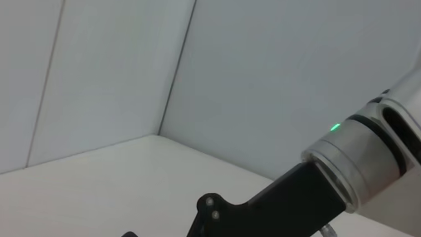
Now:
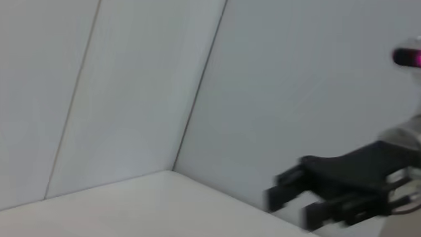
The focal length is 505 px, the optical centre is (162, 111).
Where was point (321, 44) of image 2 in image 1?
[306, 0]
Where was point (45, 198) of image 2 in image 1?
[27, 165]
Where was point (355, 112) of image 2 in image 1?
[341, 69]
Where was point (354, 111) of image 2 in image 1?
[339, 67]
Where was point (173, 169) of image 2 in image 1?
[159, 132]
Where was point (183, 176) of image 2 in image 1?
[168, 141]
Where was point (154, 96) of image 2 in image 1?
[135, 59]
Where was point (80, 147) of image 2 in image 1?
[61, 113]
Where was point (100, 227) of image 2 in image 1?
[85, 193]
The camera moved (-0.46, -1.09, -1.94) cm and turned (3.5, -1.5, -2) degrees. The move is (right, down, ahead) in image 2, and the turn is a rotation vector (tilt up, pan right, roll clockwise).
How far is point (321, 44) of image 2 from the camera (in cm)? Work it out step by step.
Same point in image 1: (306, 0)
Lens distortion: small
Corrected for the turn = (306, 0) rotated by (-3.5, 1.5, 2) degrees = (322, 36)
Shift in y = 36 - 44 = -8 px, too small to triangulate
Estimated depth ~ 88.7 cm
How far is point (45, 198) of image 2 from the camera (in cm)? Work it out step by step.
Same point in image 1: (27, 165)
Lens distortion: small
Corrected for the turn = (27, 165) rotated by (-3.5, 1.5, 2) degrees = (38, 191)
Shift in x = 38 - 45 = -7 px, too small to triangulate
Estimated depth ~ 68.2 cm
